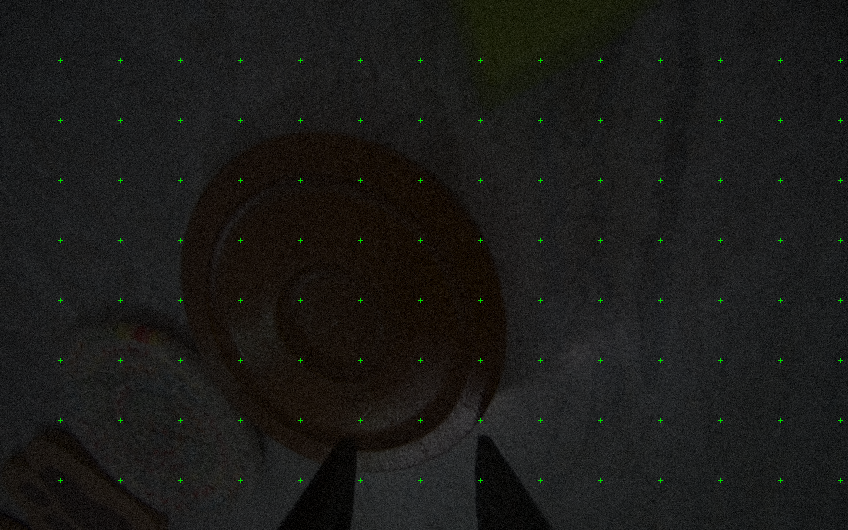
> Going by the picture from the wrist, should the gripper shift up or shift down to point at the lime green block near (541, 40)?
Up.
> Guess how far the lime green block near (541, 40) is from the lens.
4.8 centimetres.
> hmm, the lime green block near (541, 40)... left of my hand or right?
Right.
